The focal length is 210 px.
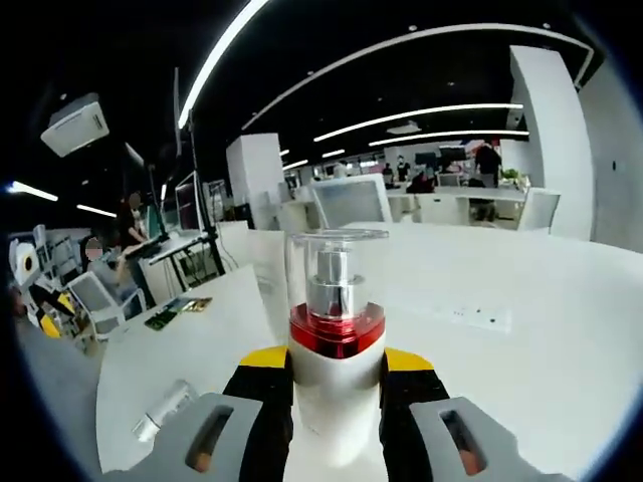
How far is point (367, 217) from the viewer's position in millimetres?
1147

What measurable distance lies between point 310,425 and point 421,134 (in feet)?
19.263

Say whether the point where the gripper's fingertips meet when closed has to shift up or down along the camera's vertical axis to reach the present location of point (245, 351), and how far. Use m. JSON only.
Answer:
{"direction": "down", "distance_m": 0.098}

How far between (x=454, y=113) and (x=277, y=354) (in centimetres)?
595.3

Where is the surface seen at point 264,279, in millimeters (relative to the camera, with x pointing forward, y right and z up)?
(164, -57, -23)

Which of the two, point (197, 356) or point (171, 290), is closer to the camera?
point (197, 356)

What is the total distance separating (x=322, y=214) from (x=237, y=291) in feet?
2.781

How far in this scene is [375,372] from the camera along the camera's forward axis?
8.6cm

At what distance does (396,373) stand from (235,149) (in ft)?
17.267

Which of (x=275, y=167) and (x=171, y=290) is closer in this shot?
(x=171, y=290)

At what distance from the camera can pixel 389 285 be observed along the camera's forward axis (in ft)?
1.381

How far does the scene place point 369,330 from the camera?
0.267ft

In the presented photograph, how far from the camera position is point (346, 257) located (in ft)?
0.259

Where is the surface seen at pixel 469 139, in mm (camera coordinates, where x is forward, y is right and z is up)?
(3973, 3350, 2808)

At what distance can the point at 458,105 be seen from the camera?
10.488 ft

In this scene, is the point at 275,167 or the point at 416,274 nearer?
the point at 416,274

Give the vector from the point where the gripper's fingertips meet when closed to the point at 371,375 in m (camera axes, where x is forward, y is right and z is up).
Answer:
(-0.044, 0.005, -0.001)

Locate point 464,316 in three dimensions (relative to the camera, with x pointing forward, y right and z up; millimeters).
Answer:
(277, 202, -102)

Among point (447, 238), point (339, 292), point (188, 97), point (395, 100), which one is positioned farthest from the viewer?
point (395, 100)

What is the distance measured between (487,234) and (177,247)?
109.2cm

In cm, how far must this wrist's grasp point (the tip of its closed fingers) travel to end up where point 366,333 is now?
5.3

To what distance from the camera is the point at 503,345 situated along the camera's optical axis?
19.6 cm

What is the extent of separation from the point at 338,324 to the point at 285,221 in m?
3.864

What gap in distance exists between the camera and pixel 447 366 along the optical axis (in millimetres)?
203

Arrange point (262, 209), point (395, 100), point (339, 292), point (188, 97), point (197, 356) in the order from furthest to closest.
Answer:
1. point (262, 209)
2. point (395, 100)
3. point (188, 97)
4. point (197, 356)
5. point (339, 292)

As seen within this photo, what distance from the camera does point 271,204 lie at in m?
4.211

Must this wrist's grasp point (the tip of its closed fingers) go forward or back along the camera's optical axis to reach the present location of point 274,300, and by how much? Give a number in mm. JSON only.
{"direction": "forward", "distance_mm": 30}
